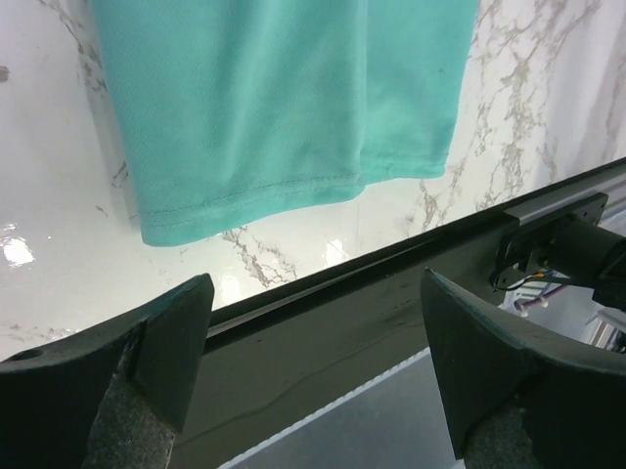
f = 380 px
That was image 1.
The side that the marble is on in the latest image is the right.
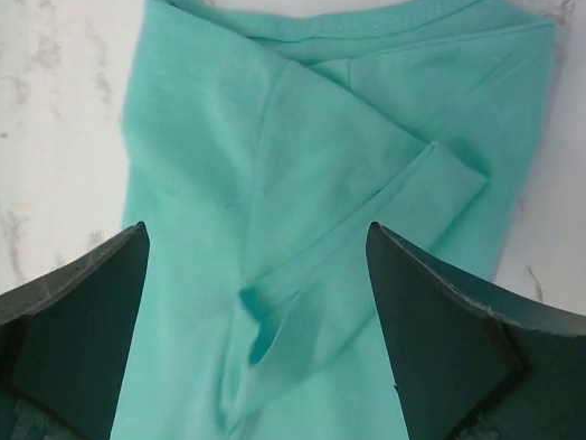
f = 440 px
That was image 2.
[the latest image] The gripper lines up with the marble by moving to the left.
